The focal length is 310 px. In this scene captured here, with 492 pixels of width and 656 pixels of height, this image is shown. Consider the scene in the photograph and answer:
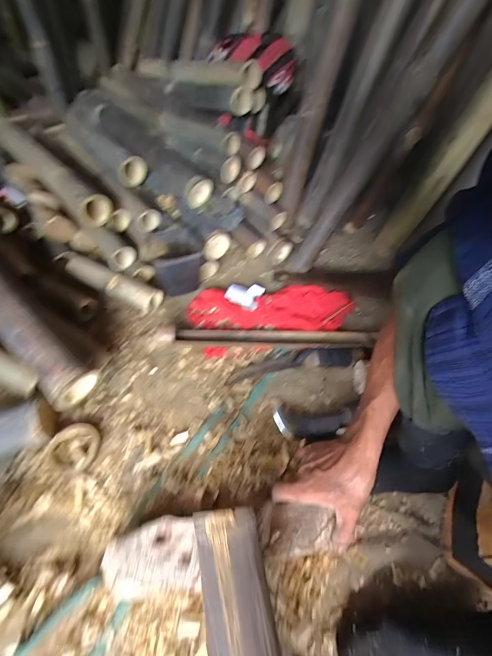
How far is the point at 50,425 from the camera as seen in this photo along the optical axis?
501 mm

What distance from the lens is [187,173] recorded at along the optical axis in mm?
771

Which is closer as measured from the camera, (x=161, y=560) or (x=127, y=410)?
(x=161, y=560)

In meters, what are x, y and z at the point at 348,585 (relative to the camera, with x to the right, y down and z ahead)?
(0.147, 0.368, 0.441)

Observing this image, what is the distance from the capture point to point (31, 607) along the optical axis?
39.4cm

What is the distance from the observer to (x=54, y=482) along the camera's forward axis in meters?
0.485

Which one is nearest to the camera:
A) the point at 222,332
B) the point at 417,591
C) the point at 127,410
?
the point at 417,591

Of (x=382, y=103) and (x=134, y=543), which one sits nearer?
(x=134, y=543)

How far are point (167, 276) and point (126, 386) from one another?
0.821ft

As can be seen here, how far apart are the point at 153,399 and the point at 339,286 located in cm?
51.2

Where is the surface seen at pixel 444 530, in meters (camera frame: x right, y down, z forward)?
(0.311, 0.318, 0.482)

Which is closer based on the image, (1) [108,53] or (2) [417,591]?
(2) [417,591]

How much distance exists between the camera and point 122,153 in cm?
84.9

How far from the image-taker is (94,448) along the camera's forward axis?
50.9cm

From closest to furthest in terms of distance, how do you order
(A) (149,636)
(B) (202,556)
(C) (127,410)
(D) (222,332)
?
(B) (202,556), (A) (149,636), (C) (127,410), (D) (222,332)

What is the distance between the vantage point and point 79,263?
2.432ft

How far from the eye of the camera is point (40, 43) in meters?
1.120

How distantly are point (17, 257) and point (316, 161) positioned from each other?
0.813 meters

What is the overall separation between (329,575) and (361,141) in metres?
0.797

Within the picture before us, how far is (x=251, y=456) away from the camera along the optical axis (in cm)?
53.7

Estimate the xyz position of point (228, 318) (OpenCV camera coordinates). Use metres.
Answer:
(-0.040, -0.022, 0.717)

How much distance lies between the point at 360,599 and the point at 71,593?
0.393m

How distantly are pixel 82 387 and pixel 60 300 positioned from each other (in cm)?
22.7
